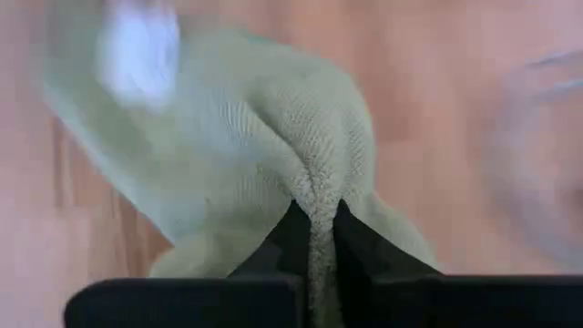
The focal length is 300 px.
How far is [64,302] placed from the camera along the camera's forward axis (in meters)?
0.14

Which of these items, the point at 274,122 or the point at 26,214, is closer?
the point at 274,122

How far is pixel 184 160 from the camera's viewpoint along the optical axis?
15.0cm

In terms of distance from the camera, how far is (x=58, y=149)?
0.16 m

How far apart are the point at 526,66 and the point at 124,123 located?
0.28m

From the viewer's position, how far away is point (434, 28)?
218mm

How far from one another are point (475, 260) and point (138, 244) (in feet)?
0.64

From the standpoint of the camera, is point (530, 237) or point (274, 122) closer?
point (274, 122)

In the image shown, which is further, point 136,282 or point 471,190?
point 471,190

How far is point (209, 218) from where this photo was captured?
0.14m

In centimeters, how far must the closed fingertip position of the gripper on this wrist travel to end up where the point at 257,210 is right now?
3.2

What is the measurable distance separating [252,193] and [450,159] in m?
0.14

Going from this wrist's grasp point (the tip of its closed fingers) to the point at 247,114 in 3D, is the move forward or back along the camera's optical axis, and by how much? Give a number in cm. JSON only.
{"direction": "forward", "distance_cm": 2.3}

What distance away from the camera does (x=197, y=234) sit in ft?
0.45

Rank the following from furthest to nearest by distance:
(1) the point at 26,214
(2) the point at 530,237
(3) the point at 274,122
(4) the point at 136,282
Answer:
(2) the point at 530,237 > (1) the point at 26,214 > (3) the point at 274,122 > (4) the point at 136,282

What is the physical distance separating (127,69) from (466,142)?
8.55 inches

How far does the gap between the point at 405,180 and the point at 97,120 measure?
0.604 ft

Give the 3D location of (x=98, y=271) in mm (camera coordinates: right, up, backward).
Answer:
(-99, -55, -150)

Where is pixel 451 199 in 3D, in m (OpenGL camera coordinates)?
(0.101, -0.022, -0.186)

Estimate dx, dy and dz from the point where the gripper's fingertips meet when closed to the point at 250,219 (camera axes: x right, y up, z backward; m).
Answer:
(-0.029, -0.006, -0.020)

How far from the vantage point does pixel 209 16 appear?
19.2cm

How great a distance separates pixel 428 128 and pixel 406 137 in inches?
0.71

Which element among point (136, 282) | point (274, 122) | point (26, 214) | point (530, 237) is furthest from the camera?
point (530, 237)

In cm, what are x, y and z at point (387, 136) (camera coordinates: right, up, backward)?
(6.2, 1.8, -19.1)

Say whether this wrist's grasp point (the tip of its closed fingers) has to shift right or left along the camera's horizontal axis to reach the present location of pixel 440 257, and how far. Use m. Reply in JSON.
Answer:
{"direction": "right", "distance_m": 0.079}

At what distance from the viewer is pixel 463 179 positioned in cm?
19.0

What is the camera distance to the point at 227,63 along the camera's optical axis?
0.16 m
